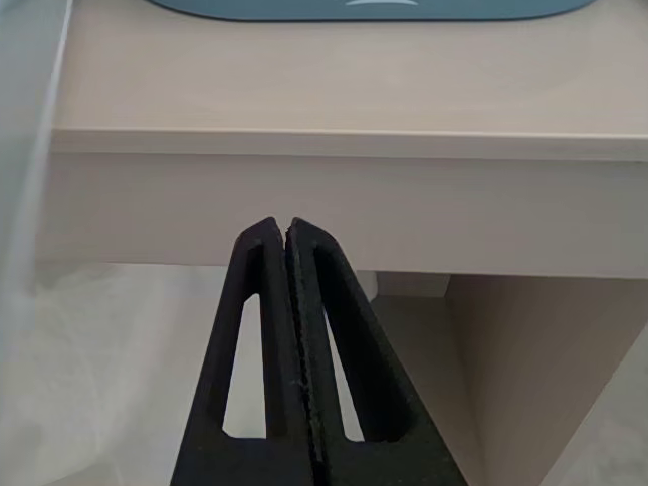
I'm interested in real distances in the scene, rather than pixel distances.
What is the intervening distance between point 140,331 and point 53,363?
0.110 meters

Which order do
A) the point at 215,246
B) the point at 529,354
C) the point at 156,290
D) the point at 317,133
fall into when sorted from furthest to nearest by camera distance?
the point at 529,354
the point at 156,290
the point at 215,246
the point at 317,133

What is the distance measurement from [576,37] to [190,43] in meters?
0.228

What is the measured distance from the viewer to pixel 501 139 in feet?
1.082

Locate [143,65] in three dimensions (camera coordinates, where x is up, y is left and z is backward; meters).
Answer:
(0.101, 0.104, -0.360)

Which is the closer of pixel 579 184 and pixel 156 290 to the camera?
pixel 579 184

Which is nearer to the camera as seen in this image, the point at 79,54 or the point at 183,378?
the point at 79,54

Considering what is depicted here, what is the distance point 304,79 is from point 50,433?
462 millimetres

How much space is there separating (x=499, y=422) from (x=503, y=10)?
440mm

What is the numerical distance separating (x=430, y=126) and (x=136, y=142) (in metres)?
0.145

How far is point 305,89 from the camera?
1.145ft

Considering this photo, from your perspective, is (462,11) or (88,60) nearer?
(88,60)

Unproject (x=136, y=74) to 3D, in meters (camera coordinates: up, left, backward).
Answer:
(0.094, 0.105, -0.352)

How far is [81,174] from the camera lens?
12.97 inches

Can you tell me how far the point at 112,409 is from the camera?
59.2 cm

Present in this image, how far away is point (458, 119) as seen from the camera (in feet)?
1.103

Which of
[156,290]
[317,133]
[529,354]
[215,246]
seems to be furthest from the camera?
[529,354]

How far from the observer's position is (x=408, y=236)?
1.236 ft

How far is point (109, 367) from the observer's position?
1.882 feet

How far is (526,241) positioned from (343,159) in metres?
0.125

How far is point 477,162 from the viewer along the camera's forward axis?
0.342 metres

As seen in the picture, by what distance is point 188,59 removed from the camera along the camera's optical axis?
36.7 centimetres

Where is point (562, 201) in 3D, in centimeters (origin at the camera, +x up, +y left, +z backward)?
(2.2, -12.3, -36.6)
